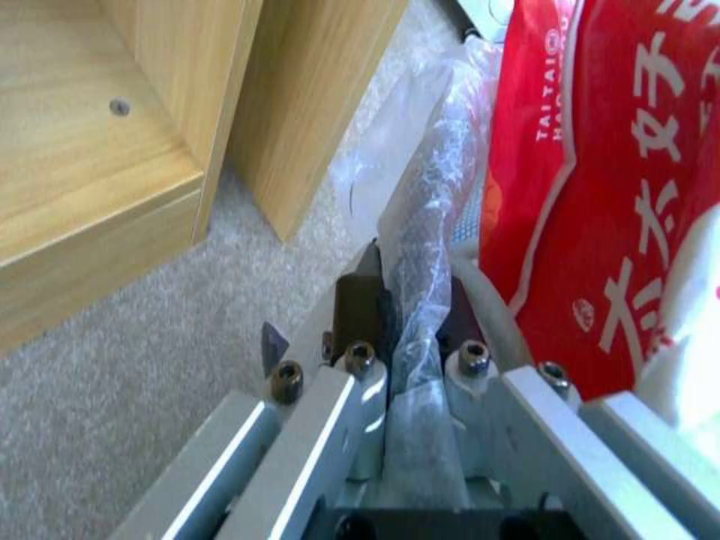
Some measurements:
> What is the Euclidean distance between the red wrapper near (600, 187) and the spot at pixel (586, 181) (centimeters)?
0.6 centimeters
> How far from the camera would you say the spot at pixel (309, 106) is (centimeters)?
40.1 centimeters
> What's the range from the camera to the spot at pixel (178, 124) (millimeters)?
360 millimeters
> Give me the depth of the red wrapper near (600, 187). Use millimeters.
150 millimeters
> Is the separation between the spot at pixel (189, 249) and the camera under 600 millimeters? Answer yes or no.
yes
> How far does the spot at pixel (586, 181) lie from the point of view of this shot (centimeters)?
15.5 centimeters
